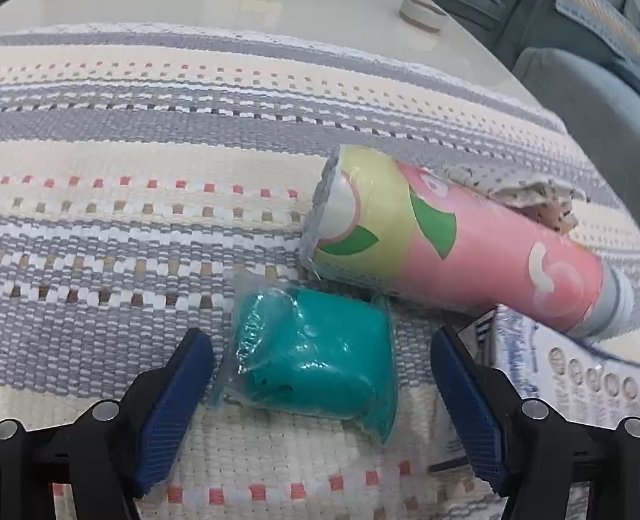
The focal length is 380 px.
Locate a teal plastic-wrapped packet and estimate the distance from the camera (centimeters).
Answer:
(314,368), 10.5 centimeters

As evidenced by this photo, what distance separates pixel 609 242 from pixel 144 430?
1.127ft

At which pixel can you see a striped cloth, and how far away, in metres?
[78, 215], 0.137 metres

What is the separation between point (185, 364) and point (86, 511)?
2.04 inches

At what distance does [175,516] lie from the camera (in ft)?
0.29

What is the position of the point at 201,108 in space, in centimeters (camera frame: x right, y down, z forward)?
(-7.0, -8.8, 20.1)

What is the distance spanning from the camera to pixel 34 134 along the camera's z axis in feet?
0.50

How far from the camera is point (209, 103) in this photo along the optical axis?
206 mm

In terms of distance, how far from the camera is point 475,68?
1.333 feet

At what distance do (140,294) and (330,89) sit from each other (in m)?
0.20

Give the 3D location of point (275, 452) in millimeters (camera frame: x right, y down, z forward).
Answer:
(-14, 63, 111)

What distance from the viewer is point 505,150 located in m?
0.28

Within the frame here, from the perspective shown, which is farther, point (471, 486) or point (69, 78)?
point (69, 78)

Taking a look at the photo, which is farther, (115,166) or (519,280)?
(115,166)

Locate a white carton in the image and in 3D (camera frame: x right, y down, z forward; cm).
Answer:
(588, 380), at (10.2, 4.8, 11.2)

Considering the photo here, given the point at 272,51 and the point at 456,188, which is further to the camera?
the point at 272,51

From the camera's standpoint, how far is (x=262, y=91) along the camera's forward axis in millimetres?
229

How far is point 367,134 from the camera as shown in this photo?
0.23 m

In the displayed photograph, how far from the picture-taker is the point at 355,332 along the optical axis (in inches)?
4.57

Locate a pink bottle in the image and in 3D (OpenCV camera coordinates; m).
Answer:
(465, 245), at (0.050, -0.005, 0.125)

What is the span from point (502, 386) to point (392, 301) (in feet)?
0.25
